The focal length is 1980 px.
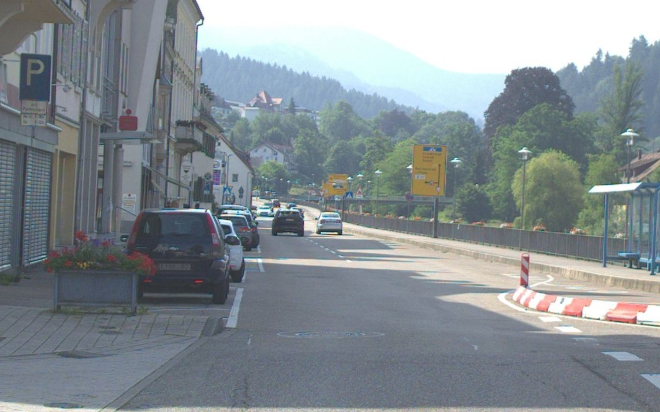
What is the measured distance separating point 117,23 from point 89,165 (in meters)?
6.26

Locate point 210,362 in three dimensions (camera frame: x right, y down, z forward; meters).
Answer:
(-1.08, 1.41, 17.86)

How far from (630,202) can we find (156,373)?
152ft

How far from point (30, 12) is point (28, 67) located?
7.12m

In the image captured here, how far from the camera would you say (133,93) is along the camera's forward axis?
6486 cm

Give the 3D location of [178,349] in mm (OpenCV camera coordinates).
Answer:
(-1483, 1398, 19333)

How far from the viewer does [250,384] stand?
51.2 feet

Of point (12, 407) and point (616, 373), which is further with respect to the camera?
point (616, 373)

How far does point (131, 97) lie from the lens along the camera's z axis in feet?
207

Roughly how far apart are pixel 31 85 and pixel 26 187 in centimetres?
185

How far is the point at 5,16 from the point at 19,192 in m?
6.49

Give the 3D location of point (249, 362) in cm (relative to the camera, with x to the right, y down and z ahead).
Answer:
(-73, 140, 1773)

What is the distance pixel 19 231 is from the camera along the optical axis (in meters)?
33.6

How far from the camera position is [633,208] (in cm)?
6195

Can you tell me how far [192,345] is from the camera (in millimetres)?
19585

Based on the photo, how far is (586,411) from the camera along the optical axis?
13799 mm

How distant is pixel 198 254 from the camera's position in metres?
31.1

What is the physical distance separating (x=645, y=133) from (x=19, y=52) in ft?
119

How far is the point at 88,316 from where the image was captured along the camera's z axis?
21.8 m
